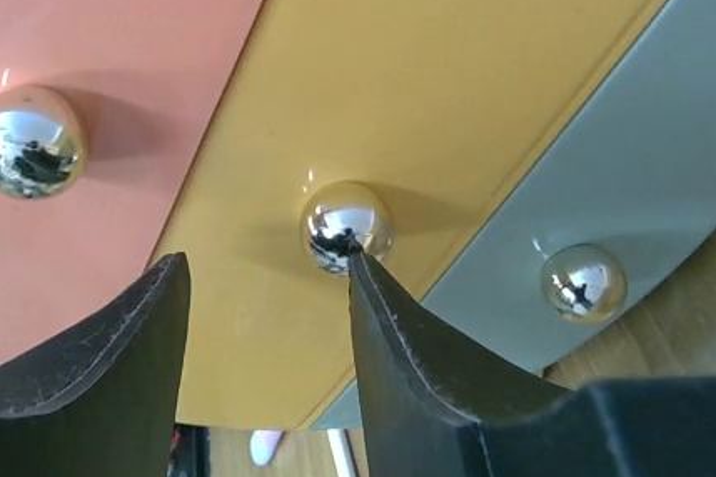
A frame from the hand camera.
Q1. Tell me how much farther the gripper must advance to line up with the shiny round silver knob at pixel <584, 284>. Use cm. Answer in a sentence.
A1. Counting only the direction the gripper points, the shiny round silver knob at pixel <584, 284> is ahead of the jaw tips by 1.7 cm.

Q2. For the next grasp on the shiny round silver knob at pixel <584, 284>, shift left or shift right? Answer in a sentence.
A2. Measured against the claw, the shiny round silver knob at pixel <584, 284> lies right.

